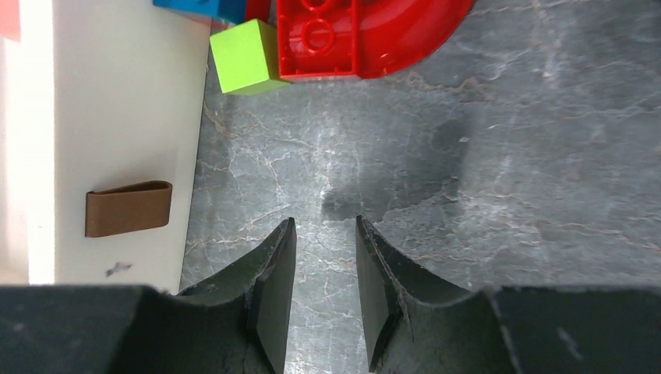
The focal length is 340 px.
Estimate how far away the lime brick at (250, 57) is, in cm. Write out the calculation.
Physical span: about 2.8 cm
Endpoints: (216, 67), (276, 51)
Span in pixels = sqrt((276 - 216)^2 + (67 - 51)^2) = 62 px
Depth = focal length * physical span / span in pixels = 340 * 2.8 / 62 = 15.4 cm
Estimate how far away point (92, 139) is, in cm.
12.9
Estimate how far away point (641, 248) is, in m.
0.131
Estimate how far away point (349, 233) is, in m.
0.169
